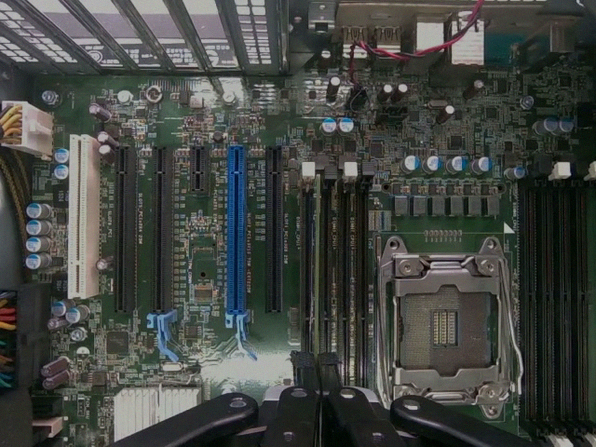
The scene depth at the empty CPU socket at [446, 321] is 0.207 metres.
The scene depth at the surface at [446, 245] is 0.210 metres.
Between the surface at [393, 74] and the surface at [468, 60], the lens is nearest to the surface at [468, 60].
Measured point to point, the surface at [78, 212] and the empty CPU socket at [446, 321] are 0.210 metres apart.
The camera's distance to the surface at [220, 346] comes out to 0.206 metres.
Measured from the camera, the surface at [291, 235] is 0.208 metres away.
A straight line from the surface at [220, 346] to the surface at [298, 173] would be 0.107 metres long.
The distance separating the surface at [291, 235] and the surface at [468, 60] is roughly 0.128 metres.
